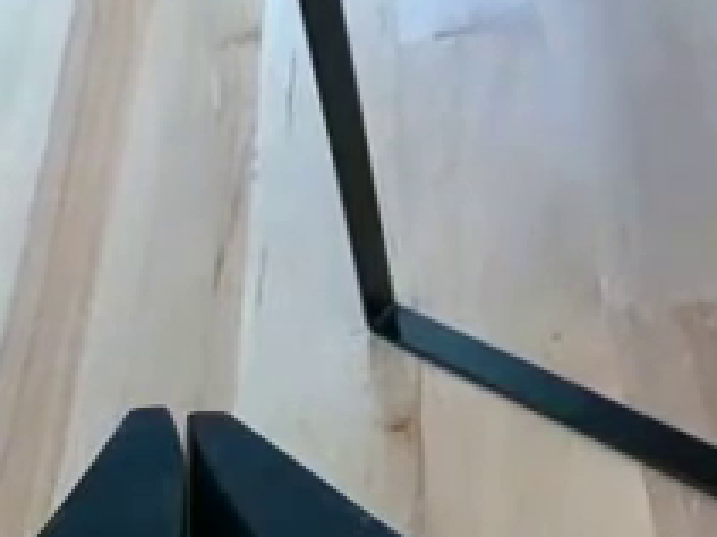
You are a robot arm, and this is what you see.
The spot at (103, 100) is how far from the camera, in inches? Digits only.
14.9
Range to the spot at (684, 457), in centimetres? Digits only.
25.6
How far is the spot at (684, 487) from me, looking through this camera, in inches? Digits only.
9.9
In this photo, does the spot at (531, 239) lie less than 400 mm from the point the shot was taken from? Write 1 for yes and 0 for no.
1
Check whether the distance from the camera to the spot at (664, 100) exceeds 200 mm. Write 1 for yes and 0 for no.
1
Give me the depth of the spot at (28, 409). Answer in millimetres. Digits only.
286
